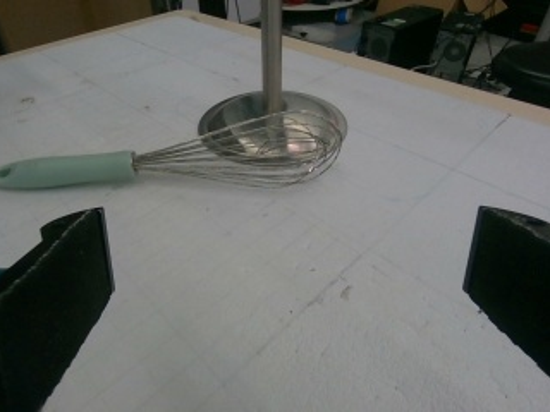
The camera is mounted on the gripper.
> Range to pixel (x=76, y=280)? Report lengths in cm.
I'd estimate 7 centimeters.
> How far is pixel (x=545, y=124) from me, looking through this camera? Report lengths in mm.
Estimated at 375 millimeters.
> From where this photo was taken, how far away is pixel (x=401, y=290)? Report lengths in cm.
23 centimeters.
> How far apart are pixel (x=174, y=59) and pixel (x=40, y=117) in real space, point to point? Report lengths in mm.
Around 206 millimeters, point to point.
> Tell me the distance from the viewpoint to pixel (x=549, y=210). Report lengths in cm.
Somewhere near 28 centimeters.
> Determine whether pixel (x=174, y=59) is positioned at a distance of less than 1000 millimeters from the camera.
Yes
